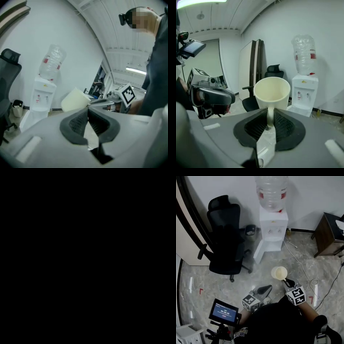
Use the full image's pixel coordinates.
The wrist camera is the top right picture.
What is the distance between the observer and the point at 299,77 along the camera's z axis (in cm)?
51.2

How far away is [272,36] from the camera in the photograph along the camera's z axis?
1044 mm

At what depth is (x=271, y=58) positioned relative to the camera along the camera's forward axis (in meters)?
1.260

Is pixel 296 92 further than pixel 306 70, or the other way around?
pixel 296 92

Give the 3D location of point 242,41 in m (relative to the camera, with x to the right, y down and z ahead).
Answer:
(-0.882, -1.901, 2.128)

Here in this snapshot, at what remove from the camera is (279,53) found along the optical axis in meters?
1.059

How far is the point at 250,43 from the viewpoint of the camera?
4.221 ft

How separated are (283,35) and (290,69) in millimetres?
763

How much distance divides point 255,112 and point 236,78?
8.059 feet

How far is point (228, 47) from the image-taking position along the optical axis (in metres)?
1.927

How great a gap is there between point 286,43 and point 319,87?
3.475 ft

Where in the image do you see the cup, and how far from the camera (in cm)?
(271, 90), 14.2 cm

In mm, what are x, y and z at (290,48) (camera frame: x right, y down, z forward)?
(566, -698, 835)

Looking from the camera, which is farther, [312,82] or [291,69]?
[291,69]

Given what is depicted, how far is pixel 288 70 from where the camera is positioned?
1024mm

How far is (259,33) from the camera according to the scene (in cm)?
131.5

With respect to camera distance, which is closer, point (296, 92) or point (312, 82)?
point (312, 82)

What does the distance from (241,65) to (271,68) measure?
3.374 ft
